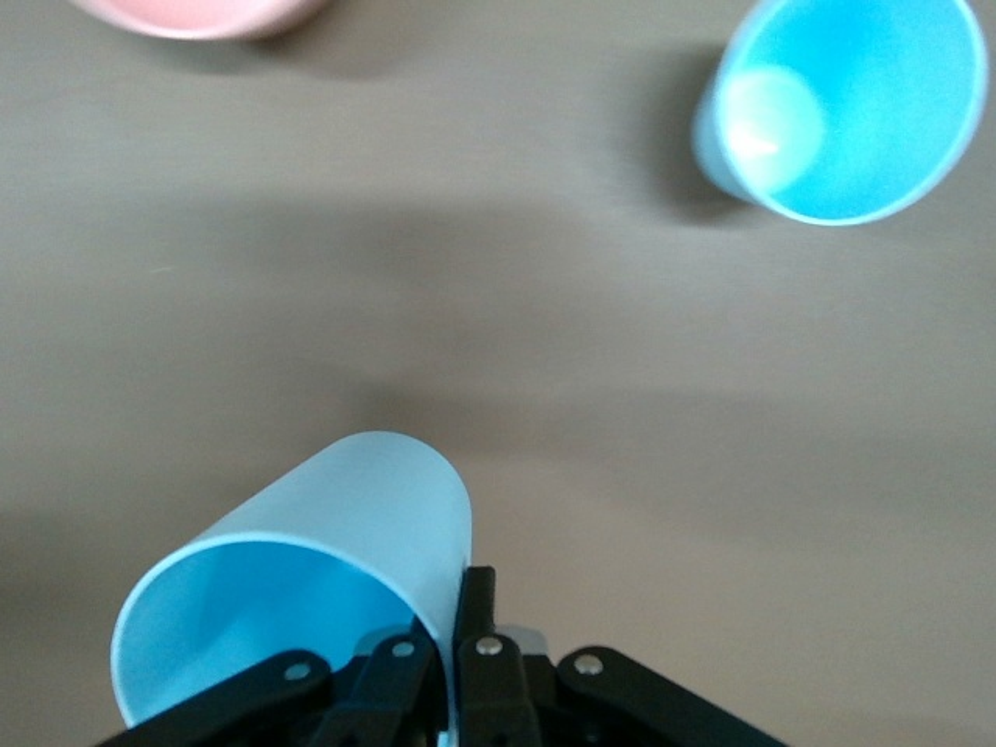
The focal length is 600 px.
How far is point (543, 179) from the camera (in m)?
0.280
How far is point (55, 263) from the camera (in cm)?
31.2
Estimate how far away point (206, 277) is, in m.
0.307
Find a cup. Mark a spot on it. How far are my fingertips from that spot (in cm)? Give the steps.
Where the fingertips would meet: at (462, 595), depth ~ 16.4 cm
Cup: at (350, 548), depth ~ 12.9 cm
Forward = object depth - fingertip depth = 12.9 - 16.4 = -3.5 cm
Right of the fingertips ~ -2.2 cm
Down from the fingertips ~ -2.3 cm
Straight-line distance = sqrt(forward**2 + right**2 + down**2) = sqrt((-3.5)**2 + (-2.2)**2 + (-2.3)**2) = 4.7 cm
